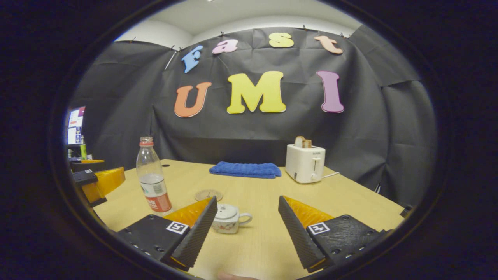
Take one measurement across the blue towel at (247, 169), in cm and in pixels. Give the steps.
Actual size ≈ 37.8 cm
Edges: (210, 168), (280, 171)
Size in pixels = √((280 − 210)² + (171 − 168)²) = 70 px
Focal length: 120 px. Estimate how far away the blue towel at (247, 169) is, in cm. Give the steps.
Depth = focal length × actual size ÷ size in pixels = 120 × 37.8 ÷ 70 = 64.8 cm
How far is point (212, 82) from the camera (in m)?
0.82
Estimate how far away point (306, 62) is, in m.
0.62
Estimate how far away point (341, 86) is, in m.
0.53
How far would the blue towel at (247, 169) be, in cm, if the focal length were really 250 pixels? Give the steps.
Depth = focal length × actual size ÷ size in pixels = 250 × 37.8 ÷ 70 = 135.0 cm
